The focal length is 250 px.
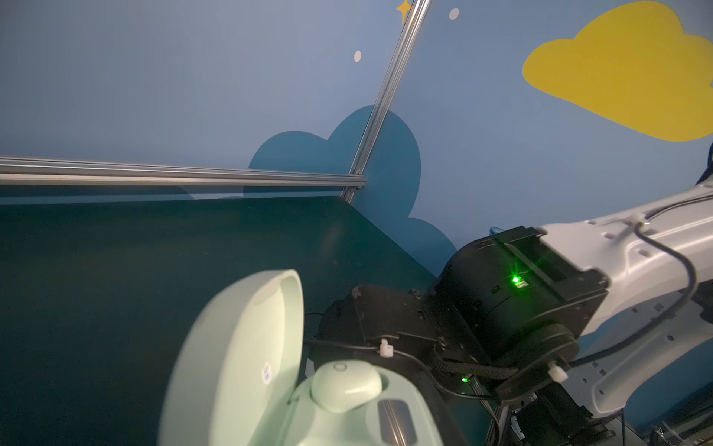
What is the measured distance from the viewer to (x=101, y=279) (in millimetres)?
362

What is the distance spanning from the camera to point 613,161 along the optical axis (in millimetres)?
536

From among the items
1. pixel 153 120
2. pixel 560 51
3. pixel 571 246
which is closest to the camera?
pixel 571 246

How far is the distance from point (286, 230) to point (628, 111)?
2.539 ft

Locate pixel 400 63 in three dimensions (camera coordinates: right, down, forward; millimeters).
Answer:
(151, -517, 747)

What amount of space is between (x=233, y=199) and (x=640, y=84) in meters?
0.91

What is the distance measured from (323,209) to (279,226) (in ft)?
0.68

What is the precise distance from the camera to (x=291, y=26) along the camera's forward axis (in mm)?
531

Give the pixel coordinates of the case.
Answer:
(238, 362)

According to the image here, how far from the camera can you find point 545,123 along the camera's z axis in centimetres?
59.1

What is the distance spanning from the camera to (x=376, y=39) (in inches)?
26.75

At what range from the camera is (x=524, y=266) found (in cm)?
16.8

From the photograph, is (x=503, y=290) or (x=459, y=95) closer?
(x=503, y=290)

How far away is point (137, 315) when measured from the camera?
343mm

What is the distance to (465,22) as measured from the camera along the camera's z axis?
0.65 meters

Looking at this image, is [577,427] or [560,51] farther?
[560,51]

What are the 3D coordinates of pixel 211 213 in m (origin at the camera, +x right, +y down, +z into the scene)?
(-0.316, -0.075, 0.569)

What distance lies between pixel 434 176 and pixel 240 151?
21.79 inches
